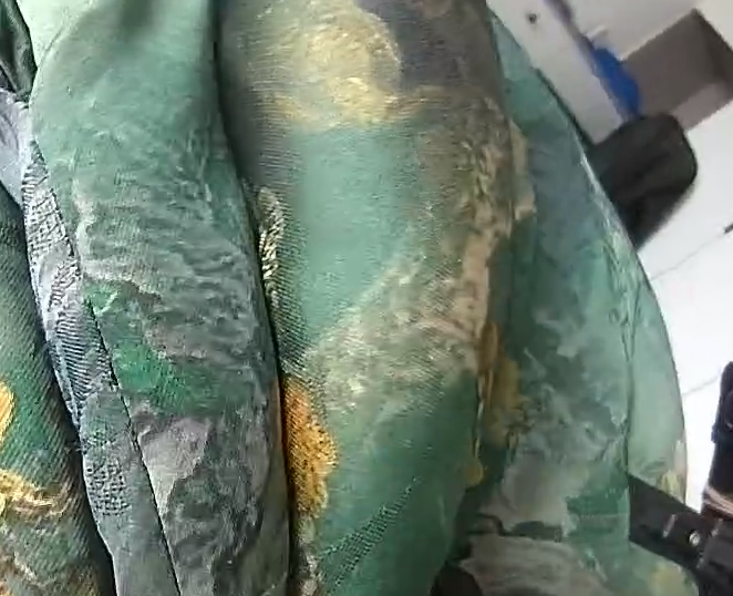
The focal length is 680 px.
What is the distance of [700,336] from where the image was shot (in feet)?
7.423

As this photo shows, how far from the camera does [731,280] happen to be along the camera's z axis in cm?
224.2

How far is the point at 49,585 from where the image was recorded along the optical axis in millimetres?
71

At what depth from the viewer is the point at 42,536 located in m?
0.072

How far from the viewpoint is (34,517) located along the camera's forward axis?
0.072 metres

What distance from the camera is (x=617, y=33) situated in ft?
8.556

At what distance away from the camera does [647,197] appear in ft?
7.465

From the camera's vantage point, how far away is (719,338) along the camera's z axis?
2212 mm

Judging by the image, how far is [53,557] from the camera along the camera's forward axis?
0.235 feet
